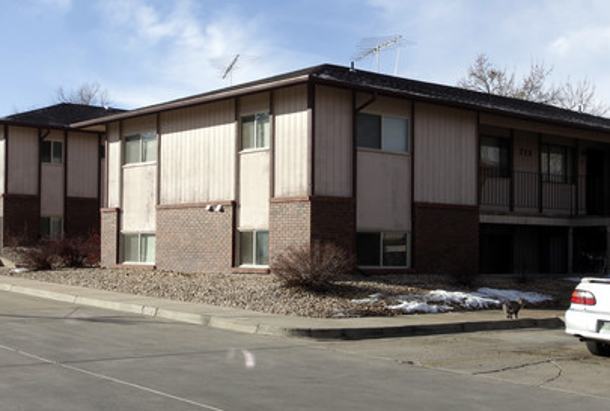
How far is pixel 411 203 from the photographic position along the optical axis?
72.8 feet

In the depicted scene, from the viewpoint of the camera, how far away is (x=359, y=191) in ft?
69.4

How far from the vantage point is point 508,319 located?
16.9m

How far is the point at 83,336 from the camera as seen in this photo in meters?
13.5

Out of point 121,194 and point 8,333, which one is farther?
point 121,194

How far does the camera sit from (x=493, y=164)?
26739 millimetres

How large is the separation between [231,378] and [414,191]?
13081 millimetres

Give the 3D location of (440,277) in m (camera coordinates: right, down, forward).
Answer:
(3.52, 1.87, 21.99)

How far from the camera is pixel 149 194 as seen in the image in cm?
2655

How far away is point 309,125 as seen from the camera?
66.6 ft

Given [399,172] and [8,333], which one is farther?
[399,172]

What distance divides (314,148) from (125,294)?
223 inches

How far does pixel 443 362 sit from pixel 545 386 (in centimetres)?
205

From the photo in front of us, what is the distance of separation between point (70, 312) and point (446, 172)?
430 inches

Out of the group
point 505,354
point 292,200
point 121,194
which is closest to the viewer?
point 505,354

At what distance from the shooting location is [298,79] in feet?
64.7

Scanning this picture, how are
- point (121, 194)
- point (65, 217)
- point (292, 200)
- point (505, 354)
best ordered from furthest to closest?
point (65, 217) > point (121, 194) > point (292, 200) > point (505, 354)

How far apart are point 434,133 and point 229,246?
6.32m

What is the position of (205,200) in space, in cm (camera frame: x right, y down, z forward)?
(-280, -13, 2394)

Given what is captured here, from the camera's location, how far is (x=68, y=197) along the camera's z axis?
3655 centimetres

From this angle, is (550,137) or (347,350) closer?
(347,350)

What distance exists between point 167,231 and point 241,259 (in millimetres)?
3583

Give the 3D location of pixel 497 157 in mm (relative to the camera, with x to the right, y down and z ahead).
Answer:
(6162, -1542, 26930)
